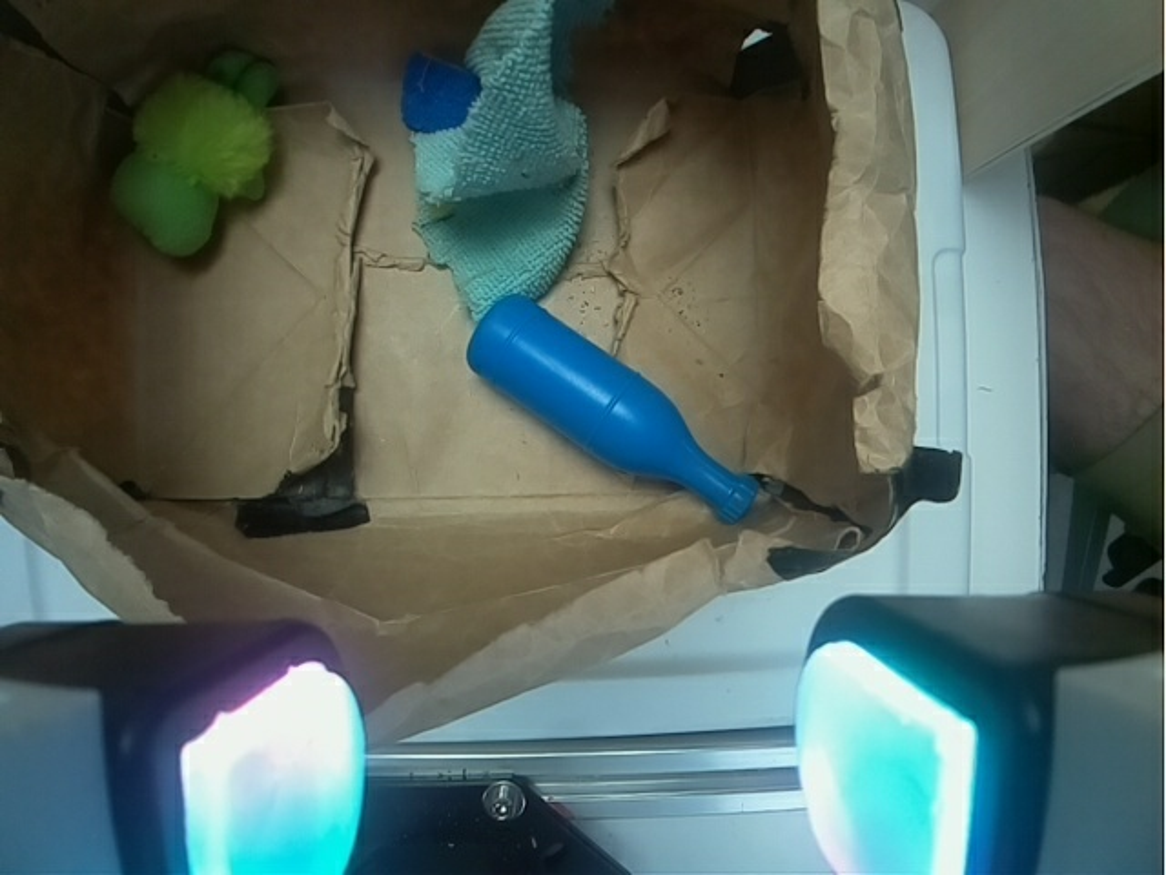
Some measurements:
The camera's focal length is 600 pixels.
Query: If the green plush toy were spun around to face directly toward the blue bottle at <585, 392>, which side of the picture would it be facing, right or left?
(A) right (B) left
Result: A
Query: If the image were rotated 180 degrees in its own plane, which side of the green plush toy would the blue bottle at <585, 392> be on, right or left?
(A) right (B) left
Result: B
